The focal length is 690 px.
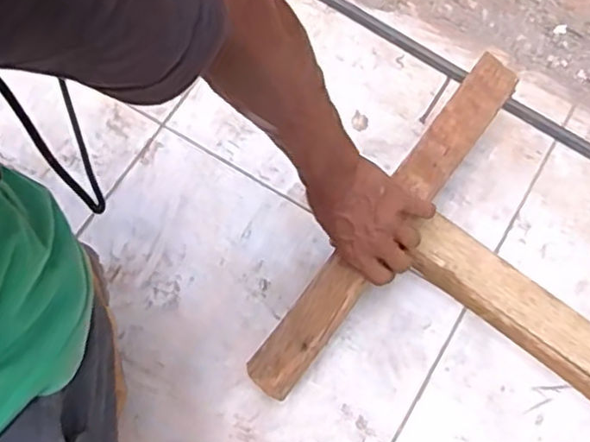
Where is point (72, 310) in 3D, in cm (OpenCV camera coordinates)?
(-14.3, 5.7, 44.4)

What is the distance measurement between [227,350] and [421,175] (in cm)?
26.8

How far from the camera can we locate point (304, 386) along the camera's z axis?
70.7 cm

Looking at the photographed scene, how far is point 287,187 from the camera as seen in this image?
0.780 meters

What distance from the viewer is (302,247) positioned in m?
0.754

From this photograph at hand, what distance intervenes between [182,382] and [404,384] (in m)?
0.228

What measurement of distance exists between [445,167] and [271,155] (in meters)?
0.213

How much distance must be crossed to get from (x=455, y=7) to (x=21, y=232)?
0.656 metres

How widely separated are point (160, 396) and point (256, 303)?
13.6 cm

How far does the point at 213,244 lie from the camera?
0.755 m

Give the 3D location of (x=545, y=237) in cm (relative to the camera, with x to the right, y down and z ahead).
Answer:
(28.3, 1.9, 76.9)

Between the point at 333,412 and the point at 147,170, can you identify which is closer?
the point at 333,412

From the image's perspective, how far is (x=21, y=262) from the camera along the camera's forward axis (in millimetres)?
398

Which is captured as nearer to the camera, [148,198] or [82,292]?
[82,292]

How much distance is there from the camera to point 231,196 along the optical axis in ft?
2.532

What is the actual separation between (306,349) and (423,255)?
0.548ft

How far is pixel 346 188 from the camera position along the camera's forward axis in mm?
567

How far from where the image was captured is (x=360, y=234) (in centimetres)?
61.0

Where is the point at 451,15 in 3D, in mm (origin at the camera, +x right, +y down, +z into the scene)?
(198, -260, 866)

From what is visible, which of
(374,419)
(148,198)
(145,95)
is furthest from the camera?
(148,198)

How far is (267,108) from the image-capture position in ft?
1.504

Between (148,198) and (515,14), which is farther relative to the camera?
(515,14)

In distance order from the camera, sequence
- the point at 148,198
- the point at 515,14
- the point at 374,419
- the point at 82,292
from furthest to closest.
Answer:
the point at 515,14, the point at 148,198, the point at 374,419, the point at 82,292
